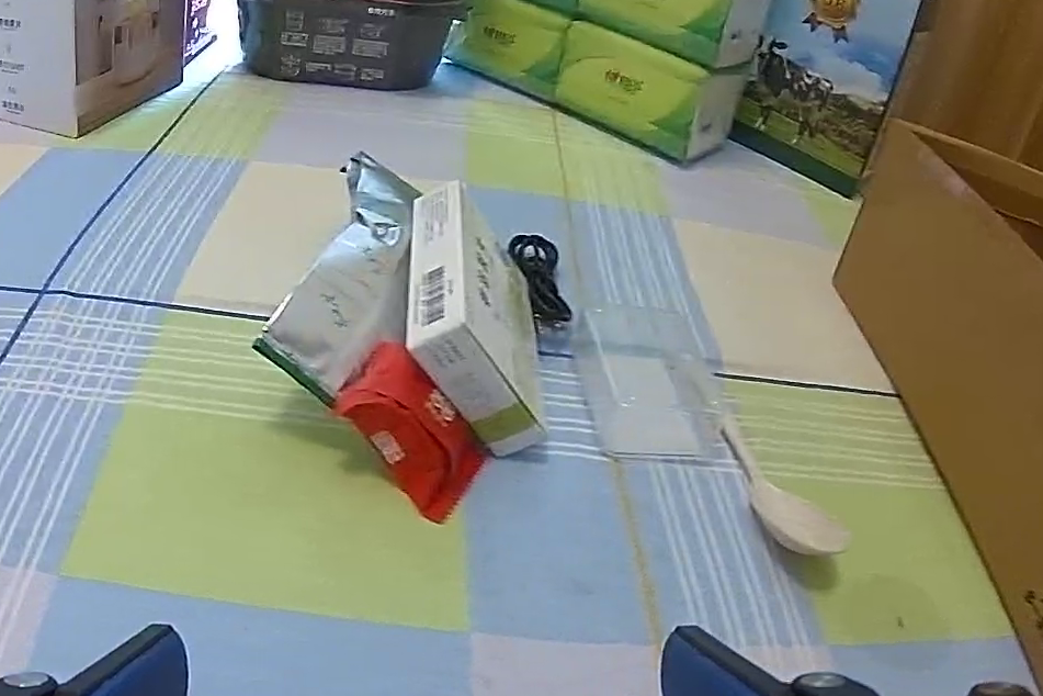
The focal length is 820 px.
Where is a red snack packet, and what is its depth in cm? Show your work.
Pixel: (416, 442)
Edges: (358, 366), (465, 493)
Apparent size = √((465 − 358)² + (493 − 366)²) = 166 px
Real size ≈ 6.7 cm
Distance from the camera = focal length × real size / apparent size = 820 × 6.7 / 166 = 33.1 cm
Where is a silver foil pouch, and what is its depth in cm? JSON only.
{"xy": [339, 289], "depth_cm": 33.9}
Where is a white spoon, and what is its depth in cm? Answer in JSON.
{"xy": [794, 508], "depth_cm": 33.7}
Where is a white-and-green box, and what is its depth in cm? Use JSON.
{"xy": [476, 322], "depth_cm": 31.7}
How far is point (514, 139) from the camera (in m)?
0.607
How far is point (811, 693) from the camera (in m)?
0.094
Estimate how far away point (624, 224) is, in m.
0.528
